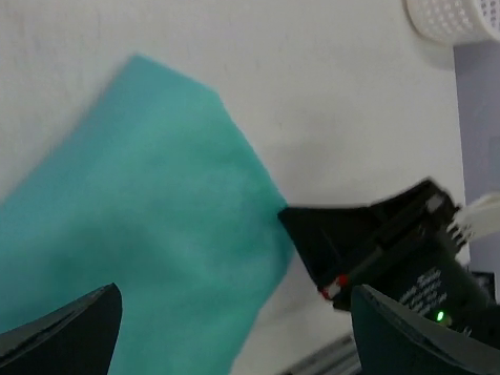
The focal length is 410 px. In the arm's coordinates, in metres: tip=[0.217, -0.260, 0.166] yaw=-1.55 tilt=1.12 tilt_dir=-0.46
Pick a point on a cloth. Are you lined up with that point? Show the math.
Cloth: pixel (155, 203)
Where the gripper would land if it went straight down: (104, 279)
Offset right in the image ≈ 0.027 m
Offset up in the image ≈ 0.045 m
Image right, in the arm's axes = (cos(yaw), sin(yaw)) = (cos(-1.55), sin(-1.55)) = (0.021, -1.000)
Image up, in the arm's axes = (-sin(yaw), cos(yaw)) = (1.000, 0.021)
Move = offset right × image right + offset up × image up = 0.027 × (0.021, -1.000) + 0.045 × (1.000, 0.021) = (0.046, -0.026) m
Goal = tip + move = (0.217, -0.260) + (0.046, -0.026) = (0.263, -0.286) m
Distance to move = √(0.046² + (-0.026)²) = 0.053 m
Lined up (within 0.02 m)? 0.053 ≥ 0.02, so no
